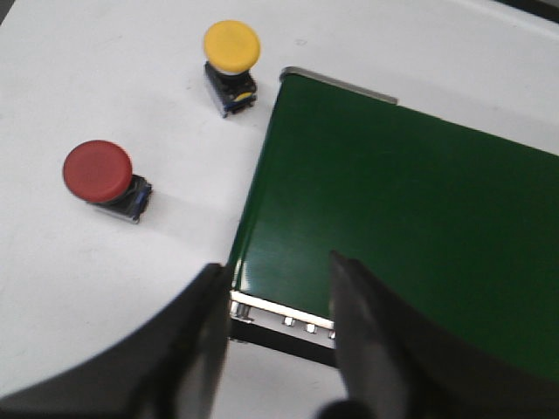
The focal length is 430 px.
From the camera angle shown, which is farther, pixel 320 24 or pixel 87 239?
pixel 320 24

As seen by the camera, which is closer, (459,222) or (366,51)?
(459,222)

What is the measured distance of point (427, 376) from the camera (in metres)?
0.067

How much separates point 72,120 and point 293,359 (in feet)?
0.809

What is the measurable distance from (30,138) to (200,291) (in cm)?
28.7

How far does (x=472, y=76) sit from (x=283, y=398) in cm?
31.5

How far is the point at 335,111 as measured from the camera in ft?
0.947

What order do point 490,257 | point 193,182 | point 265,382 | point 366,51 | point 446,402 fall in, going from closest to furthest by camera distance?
point 446,402 < point 490,257 < point 265,382 < point 193,182 < point 366,51

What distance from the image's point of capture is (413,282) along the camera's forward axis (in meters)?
0.264

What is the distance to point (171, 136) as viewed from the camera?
13.43 inches

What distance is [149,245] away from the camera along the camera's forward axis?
316mm

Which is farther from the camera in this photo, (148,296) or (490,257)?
(148,296)

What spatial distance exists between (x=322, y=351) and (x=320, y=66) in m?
0.236

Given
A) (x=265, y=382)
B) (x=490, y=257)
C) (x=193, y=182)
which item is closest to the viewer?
(x=490, y=257)

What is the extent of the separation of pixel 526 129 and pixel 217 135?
0.888 ft

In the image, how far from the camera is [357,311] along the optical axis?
102 millimetres

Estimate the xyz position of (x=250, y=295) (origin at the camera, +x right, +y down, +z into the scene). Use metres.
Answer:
(-0.017, 0.061, 0.248)

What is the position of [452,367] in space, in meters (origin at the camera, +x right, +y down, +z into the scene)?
(0.028, 0.028, 0.069)

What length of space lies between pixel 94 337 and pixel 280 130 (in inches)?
7.49

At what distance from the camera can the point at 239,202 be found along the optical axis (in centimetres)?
33.3

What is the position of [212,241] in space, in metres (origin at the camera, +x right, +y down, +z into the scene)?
(-0.051, 0.039, 0.322)

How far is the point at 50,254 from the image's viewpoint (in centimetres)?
30.6

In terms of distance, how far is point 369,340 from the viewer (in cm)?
9.2
